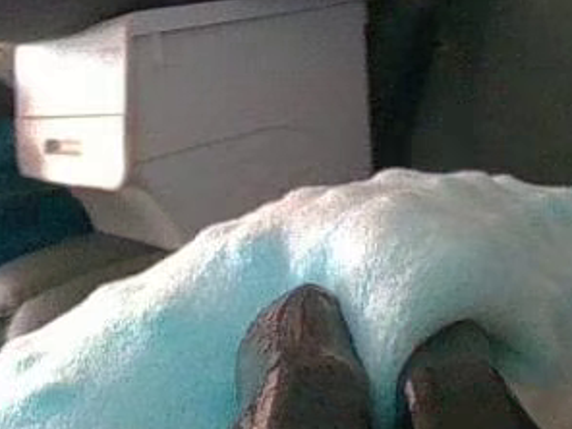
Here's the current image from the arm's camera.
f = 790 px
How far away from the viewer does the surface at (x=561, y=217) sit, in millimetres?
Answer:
141
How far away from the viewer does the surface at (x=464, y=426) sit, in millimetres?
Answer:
67
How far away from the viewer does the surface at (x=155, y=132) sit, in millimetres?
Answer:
925
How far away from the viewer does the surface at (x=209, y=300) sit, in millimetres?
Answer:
118
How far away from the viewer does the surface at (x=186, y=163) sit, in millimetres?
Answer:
961
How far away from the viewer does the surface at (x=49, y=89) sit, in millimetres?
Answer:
1064
